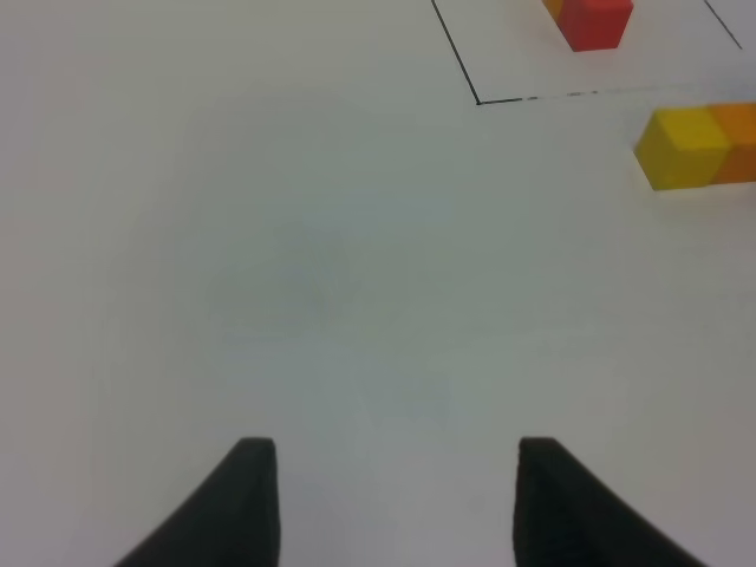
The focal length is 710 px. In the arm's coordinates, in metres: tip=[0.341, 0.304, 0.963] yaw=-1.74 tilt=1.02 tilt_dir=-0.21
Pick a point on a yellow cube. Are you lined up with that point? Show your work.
Yellow cube: pixel (680, 148)
Going straight down, the gripper lands: below the image
Gap right in the image ≈ 0.207 m
Gap up in the image ≈ 0.301 m
Image right, in the arm's axes = (cos(yaw), sin(yaw)) = (cos(-1.74), sin(-1.74)) = (-0.168, -0.986)
Image up, in the arm's axes = (-sin(yaw), cos(yaw)) = (0.986, -0.168)
Move = gap right × image right + gap up × image up = 0.207 × (-0.168, -0.986) + 0.301 × (0.986, -0.168) = (0.262, -0.255) m
Goal = tip + move = (0.341, 0.304) + (0.262, -0.255) = (0.603, 0.049) m
Distance to move = √(0.262² + (-0.255)²) = 0.366 m
Lined up (within 0.02 m)? 0.366 ≥ 0.02, so no
